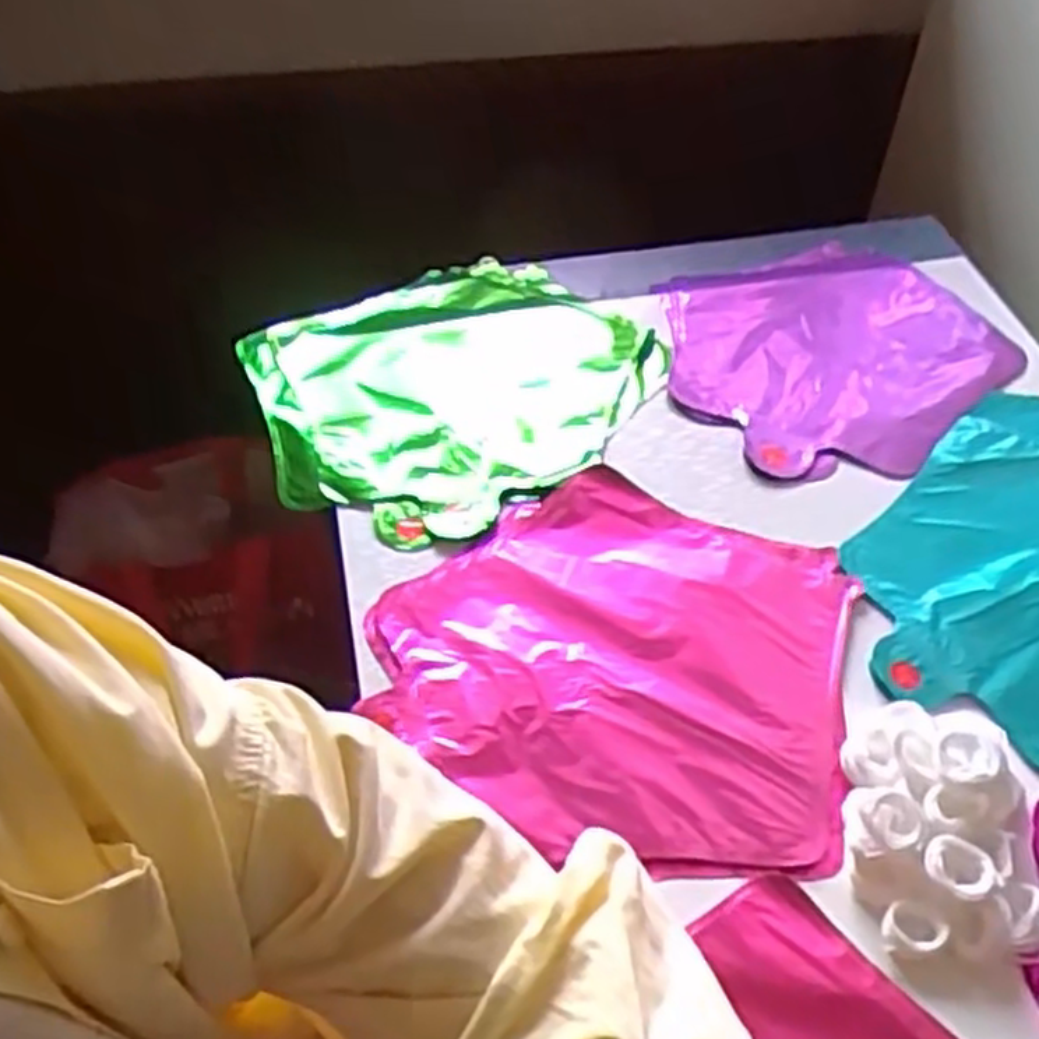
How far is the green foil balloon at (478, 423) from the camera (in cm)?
67.1
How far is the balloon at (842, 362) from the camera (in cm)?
69.0
